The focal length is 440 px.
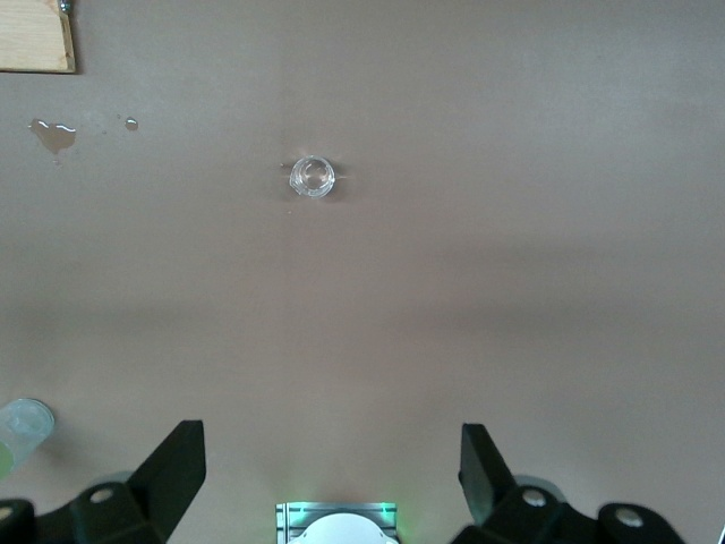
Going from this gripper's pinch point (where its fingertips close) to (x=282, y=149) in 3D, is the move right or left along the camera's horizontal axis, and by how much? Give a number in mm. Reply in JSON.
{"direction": "left", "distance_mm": 93}

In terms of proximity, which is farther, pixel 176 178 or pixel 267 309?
pixel 267 309

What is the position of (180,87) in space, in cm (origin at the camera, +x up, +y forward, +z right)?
(22.3, 52.2, -22.2)

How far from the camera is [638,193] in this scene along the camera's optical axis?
0.581 m

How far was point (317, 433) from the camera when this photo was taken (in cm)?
67.2

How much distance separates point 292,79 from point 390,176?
0.541 ft

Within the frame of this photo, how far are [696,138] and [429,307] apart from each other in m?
0.408

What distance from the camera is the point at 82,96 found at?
52.1cm

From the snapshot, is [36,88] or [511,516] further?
[36,88]

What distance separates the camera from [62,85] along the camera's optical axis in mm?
517

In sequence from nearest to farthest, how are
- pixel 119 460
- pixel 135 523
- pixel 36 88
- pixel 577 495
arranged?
pixel 135 523 → pixel 36 88 → pixel 119 460 → pixel 577 495

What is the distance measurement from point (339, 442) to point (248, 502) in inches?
7.38

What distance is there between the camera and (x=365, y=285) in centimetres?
60.4

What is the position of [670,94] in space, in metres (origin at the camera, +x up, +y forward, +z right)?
(0.225, 0.546, 0.383)

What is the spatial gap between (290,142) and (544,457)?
61.6cm

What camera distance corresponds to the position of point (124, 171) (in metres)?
0.548

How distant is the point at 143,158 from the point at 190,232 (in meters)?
0.107

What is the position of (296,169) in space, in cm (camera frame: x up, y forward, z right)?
(13.1, 55.2, -8.7)

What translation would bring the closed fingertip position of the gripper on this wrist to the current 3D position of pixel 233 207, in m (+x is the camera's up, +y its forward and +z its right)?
(0.145, 0.402, -0.159)

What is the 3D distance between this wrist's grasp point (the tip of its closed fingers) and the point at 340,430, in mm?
539

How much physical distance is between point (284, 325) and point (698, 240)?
0.588m

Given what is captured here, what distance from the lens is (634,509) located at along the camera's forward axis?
3.84 inches

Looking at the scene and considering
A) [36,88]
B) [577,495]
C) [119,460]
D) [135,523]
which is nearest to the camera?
[135,523]

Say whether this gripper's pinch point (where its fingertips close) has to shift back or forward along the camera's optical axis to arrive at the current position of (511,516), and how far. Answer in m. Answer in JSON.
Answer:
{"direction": "back", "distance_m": 0.065}

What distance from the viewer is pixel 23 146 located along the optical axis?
0.536 meters

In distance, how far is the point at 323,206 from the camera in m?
0.570

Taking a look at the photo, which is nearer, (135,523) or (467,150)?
(135,523)
